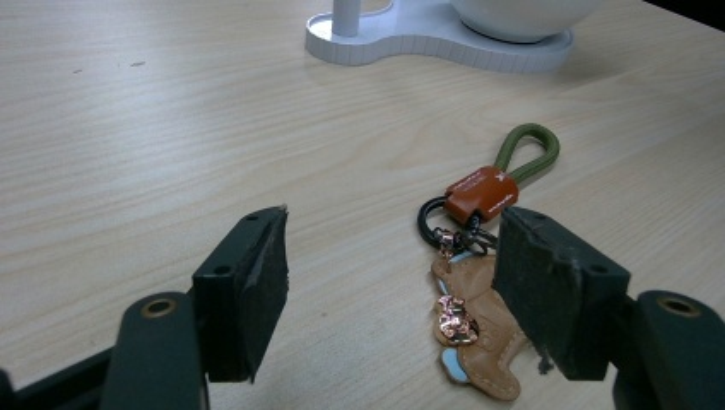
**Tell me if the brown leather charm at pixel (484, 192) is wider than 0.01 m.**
Yes

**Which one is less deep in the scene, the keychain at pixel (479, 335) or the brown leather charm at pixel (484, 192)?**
keychain

